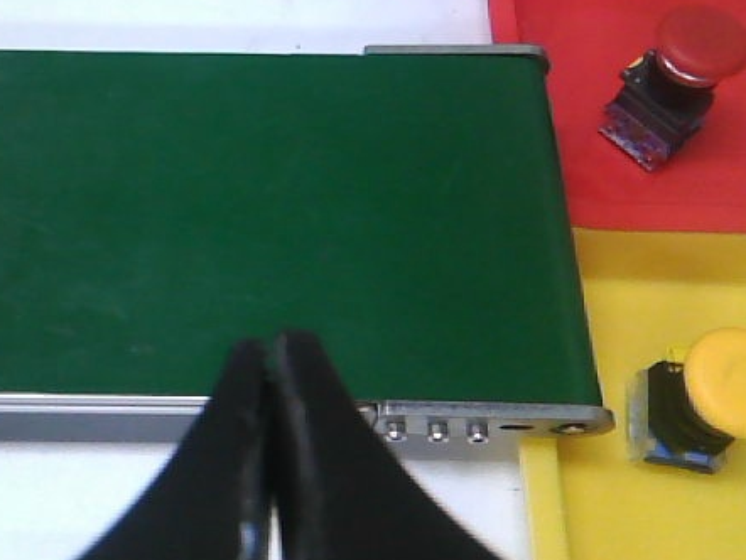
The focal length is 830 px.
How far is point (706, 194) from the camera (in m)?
0.40
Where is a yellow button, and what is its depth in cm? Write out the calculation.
Location: (743, 387)
Opposite edges: (743, 329), (743, 437)
Size in pixels = 437 - 329 = 108 px
Real size ≈ 3.6 cm
Distance from the camera = focal length * real size / size in pixels = 830 * 3.6 / 108 = 27.7 cm
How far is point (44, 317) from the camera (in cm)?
30.0
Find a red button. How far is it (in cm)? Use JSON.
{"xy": [702, 43], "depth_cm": 34.8}
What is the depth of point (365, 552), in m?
0.07
